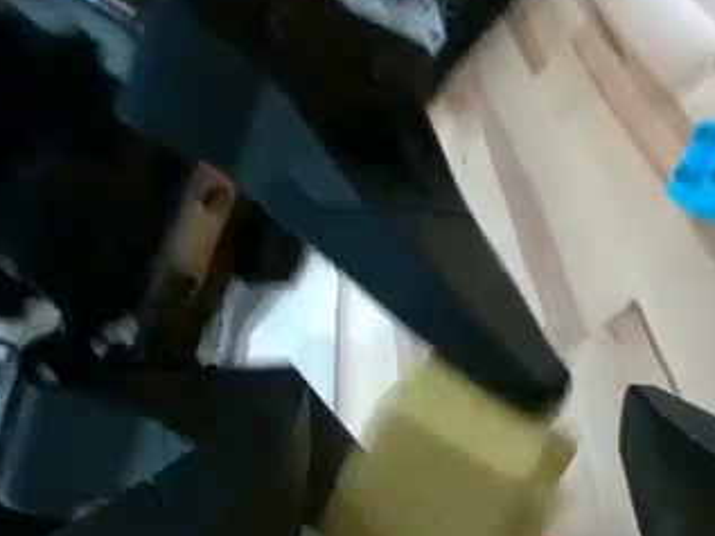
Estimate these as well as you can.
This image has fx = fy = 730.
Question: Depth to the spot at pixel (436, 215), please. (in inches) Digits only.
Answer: 4.4

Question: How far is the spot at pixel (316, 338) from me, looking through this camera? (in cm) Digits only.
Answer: 50.3

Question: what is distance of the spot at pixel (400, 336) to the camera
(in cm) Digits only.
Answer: 41.8

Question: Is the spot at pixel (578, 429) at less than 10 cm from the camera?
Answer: nope

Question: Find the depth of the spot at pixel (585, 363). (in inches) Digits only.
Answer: 11.2

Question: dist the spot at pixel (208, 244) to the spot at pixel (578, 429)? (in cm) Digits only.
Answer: 18.1

